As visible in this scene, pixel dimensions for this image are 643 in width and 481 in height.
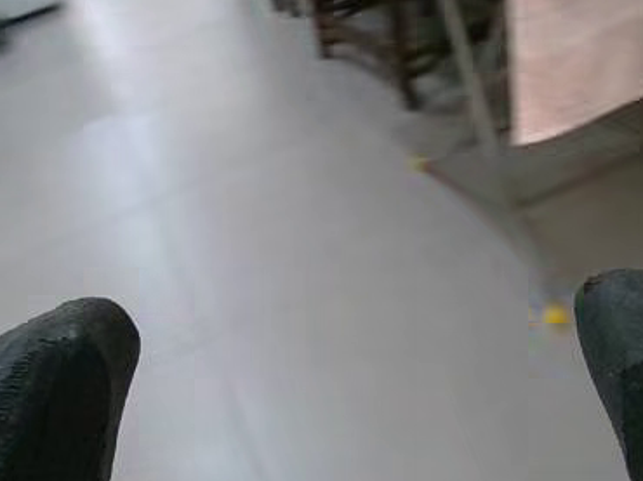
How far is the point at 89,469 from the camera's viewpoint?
0.09 m

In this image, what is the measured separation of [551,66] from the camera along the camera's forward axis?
740 millimetres

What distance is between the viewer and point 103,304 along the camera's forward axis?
0.11 metres

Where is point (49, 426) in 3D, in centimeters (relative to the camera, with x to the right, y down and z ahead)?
(-2.9, 2.0, 7.4)

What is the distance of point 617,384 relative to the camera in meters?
0.09

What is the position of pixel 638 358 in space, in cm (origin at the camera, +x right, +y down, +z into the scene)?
(3.7, 1.4, 8.4)

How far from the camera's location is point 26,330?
0.284 ft

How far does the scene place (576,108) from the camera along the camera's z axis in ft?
2.56

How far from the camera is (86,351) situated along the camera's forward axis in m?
0.08

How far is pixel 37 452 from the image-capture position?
0.07 meters

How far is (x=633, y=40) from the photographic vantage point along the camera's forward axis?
75.1 cm
